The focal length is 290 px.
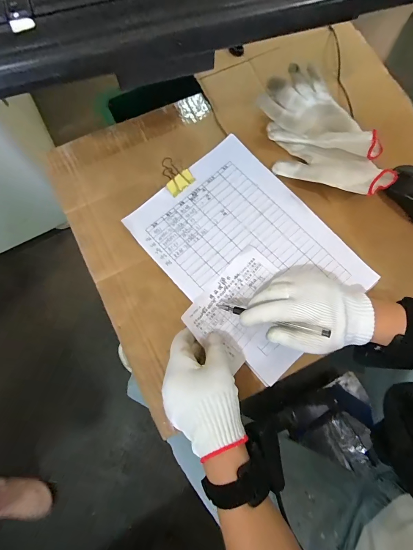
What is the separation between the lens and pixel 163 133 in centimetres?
44.4

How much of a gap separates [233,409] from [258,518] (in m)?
0.106

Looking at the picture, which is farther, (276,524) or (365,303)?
(365,303)

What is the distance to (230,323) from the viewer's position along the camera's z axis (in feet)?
1.230

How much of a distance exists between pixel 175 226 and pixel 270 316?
188 millimetres

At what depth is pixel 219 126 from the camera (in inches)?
17.93

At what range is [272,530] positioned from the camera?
0.866ft

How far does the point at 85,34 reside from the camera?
0.774ft

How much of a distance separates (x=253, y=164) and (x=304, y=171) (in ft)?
0.240

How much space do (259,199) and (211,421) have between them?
0.975 feet

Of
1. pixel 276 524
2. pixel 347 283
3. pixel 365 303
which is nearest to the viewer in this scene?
pixel 276 524

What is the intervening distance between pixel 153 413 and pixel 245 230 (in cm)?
27.7

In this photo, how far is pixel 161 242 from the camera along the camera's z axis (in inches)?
15.88

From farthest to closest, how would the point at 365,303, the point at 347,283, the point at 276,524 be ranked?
the point at 347,283, the point at 365,303, the point at 276,524

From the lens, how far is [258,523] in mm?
262

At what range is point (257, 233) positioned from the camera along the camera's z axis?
15.86 inches

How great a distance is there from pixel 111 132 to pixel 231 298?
30.7 cm

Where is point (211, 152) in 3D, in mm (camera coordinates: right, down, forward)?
(8, -179, 431)

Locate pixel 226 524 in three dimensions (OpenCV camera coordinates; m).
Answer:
(0.019, 0.236, 0.257)

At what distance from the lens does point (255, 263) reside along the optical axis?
39.2cm

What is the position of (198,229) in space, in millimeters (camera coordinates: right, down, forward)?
(-11, -64, 408)

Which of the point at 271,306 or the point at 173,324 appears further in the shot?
the point at 173,324
